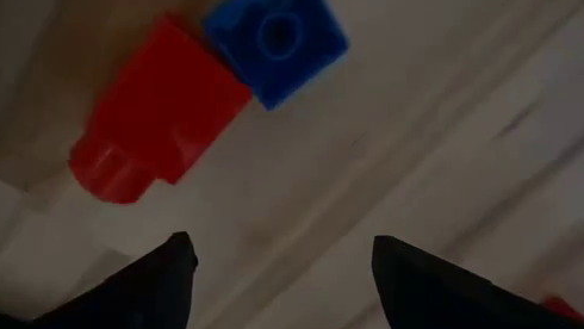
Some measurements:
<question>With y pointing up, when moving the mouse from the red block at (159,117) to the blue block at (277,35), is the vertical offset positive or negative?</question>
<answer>Positive.</answer>
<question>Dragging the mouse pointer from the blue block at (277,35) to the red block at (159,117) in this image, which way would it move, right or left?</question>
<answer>Left.</answer>
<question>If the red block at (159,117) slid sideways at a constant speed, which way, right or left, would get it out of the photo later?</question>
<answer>Right.</answer>
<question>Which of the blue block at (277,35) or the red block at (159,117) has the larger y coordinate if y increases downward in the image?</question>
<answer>The red block.</answer>
